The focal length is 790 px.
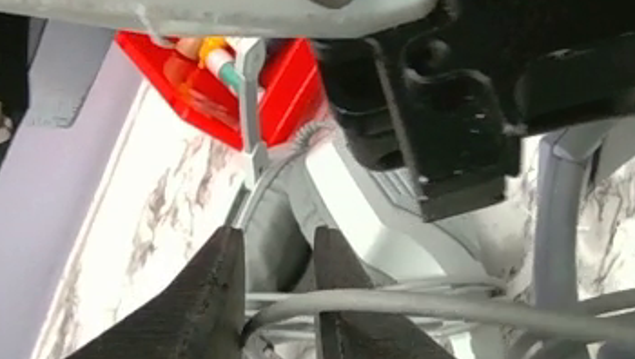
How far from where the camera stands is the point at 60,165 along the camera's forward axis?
68.7 cm

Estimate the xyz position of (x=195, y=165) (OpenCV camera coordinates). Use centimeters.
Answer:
(-9.7, -1.1, 62.3)

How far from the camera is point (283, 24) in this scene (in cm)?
7.9

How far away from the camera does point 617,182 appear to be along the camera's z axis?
394 mm

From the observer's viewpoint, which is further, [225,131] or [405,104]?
[225,131]

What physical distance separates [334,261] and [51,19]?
6.1 centimetres

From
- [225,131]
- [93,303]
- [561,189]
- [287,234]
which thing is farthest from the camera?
[93,303]

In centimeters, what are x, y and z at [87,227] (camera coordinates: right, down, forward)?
(-20.7, 4.3, 70.9)

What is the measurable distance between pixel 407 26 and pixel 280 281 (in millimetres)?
362

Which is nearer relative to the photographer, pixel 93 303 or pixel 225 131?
pixel 225 131

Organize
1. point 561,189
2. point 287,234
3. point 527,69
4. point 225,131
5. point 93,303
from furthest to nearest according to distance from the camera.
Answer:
point 93,303
point 225,131
point 287,234
point 561,189
point 527,69

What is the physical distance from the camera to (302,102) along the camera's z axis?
514 millimetres

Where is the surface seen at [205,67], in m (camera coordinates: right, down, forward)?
(-0.087, -0.087, 0.608)

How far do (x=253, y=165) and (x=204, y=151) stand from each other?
0.193 metres

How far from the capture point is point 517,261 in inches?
16.57

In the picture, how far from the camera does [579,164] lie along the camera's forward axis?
0.465ft

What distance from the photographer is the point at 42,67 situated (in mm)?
95

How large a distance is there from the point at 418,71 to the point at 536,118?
0.015 m

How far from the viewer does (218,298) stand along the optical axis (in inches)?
4.43

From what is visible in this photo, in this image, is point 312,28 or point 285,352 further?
point 285,352

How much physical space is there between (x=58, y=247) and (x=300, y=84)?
331 millimetres

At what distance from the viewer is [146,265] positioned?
63.7 cm

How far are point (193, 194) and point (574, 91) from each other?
0.556 m
